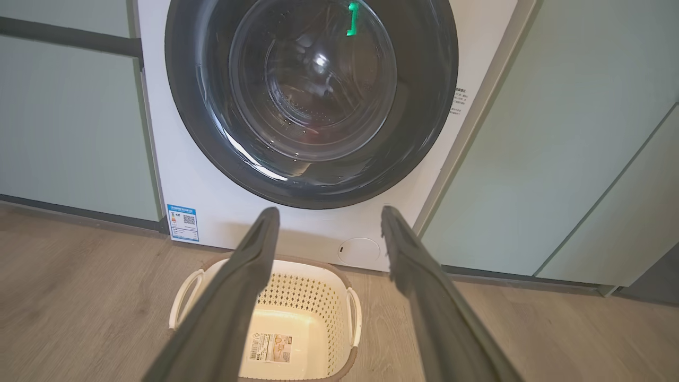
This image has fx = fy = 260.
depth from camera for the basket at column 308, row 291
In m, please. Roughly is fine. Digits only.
0.59

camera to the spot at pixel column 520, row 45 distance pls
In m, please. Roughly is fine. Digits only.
0.45

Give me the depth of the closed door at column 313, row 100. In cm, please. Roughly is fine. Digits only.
51

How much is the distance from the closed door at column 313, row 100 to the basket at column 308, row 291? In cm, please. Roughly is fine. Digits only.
42

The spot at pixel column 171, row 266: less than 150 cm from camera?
yes

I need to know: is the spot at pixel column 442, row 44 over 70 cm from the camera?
no

